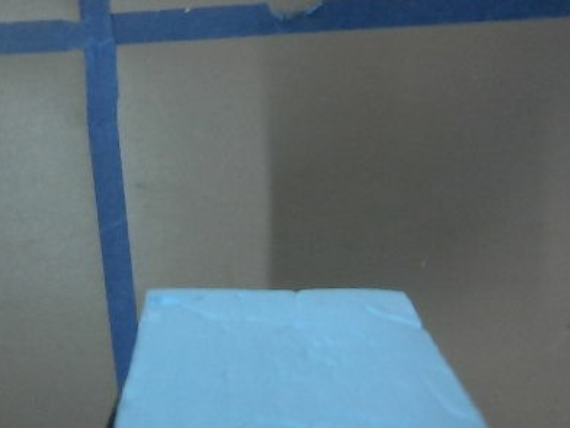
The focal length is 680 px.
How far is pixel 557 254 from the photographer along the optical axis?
232 mm

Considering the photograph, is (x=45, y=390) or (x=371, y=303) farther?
(x=45, y=390)

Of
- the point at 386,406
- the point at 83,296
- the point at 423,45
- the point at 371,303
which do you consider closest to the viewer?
the point at 386,406

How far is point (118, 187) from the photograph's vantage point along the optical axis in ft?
0.724

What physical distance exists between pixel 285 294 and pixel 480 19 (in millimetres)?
112

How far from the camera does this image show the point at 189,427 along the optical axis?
108mm

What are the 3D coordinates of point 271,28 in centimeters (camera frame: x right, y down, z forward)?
(-0.4, -5.7, 20.6)

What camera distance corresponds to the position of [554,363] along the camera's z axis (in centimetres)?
24.5

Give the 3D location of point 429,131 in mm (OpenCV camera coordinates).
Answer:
(46, -26, 218)

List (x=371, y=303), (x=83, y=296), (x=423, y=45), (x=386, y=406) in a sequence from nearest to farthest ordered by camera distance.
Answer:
(x=386, y=406)
(x=371, y=303)
(x=423, y=45)
(x=83, y=296)

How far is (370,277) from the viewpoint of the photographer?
23.3 centimetres

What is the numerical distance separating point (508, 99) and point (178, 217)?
112 millimetres

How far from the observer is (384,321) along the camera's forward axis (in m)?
0.143

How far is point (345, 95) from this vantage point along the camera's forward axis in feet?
0.700

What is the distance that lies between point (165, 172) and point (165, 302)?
80 millimetres

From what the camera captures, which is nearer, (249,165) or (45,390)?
(249,165)

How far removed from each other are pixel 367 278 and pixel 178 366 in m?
0.119

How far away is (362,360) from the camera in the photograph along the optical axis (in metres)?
0.128

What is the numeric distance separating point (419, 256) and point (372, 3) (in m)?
0.084

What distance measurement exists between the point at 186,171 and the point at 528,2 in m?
0.117

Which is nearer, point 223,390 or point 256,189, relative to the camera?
point 223,390

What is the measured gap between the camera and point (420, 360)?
12.9 centimetres

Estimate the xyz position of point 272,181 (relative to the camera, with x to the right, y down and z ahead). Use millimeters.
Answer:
(-4, -11, 222)
